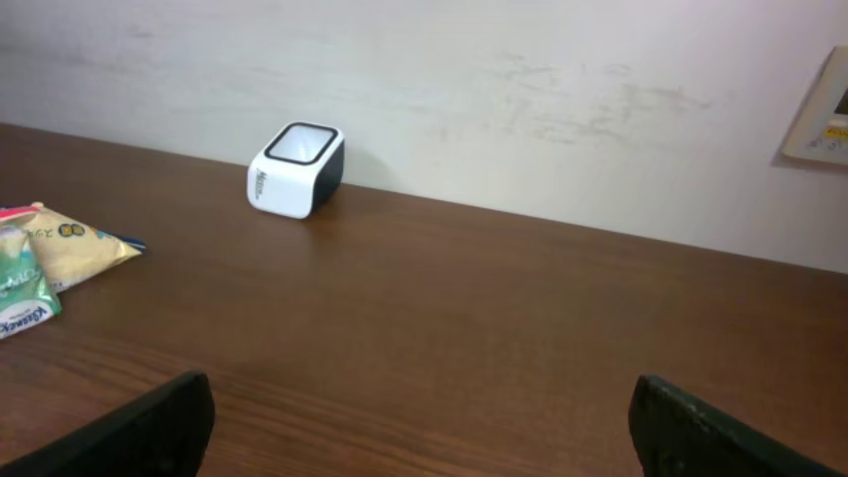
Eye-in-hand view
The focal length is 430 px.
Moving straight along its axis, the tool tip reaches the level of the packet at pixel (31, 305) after 201 mm.
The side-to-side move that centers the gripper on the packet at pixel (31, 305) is 299 mm to the left.
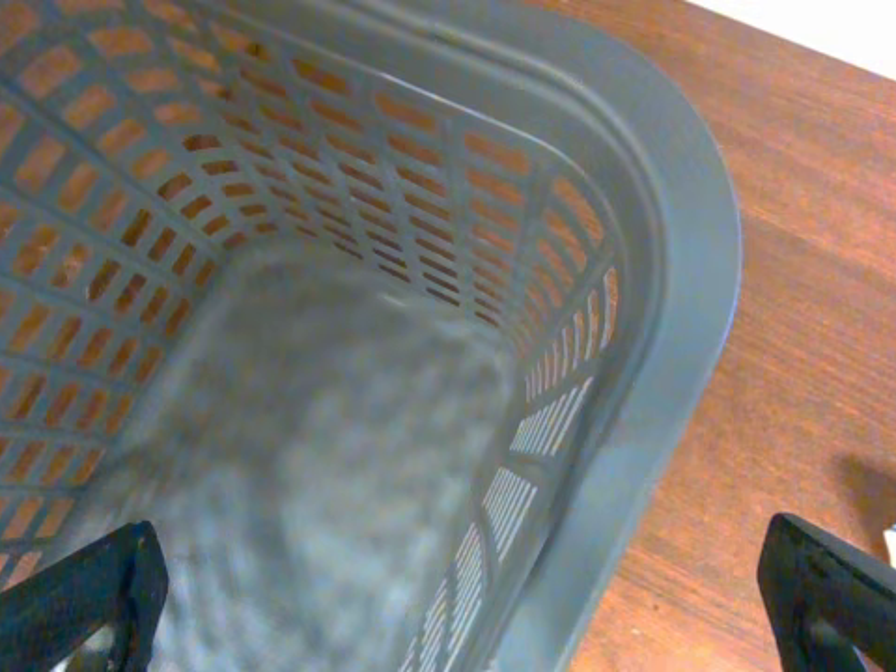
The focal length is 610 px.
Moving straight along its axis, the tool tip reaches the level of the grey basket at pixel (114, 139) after 252 mm.
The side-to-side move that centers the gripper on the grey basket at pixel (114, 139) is 181 mm to the left.
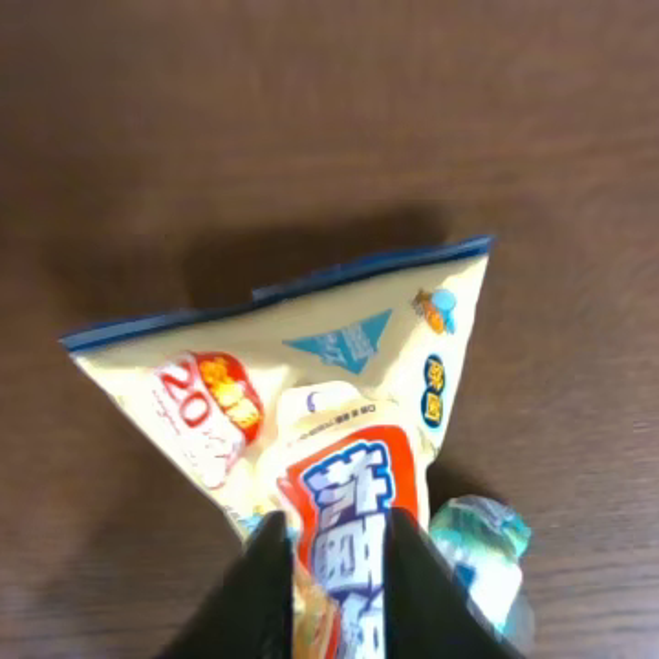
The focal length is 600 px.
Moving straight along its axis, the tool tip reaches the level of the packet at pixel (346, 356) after 60 mm.
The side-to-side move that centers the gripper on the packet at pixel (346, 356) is 2 mm to the right.
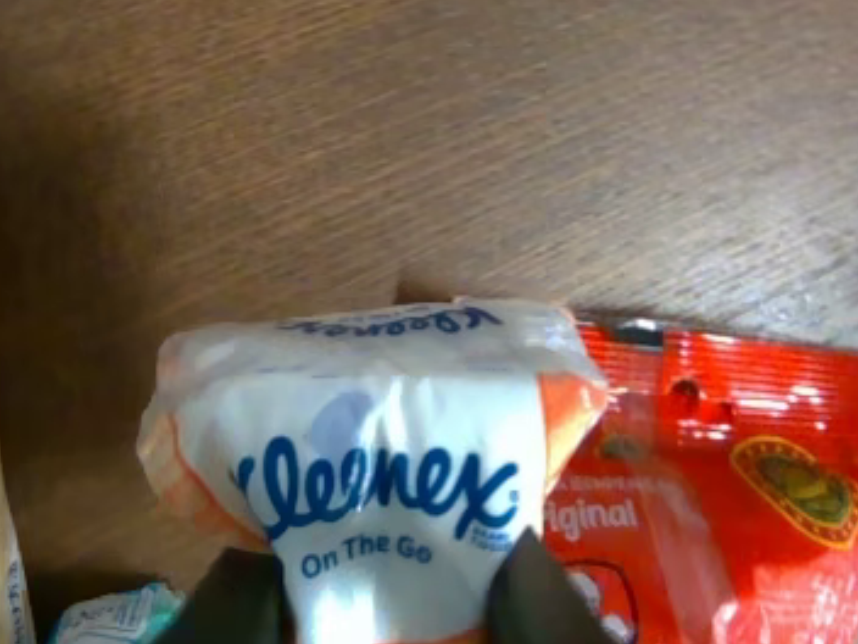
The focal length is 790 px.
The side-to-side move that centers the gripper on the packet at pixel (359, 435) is 2 mm to the left.
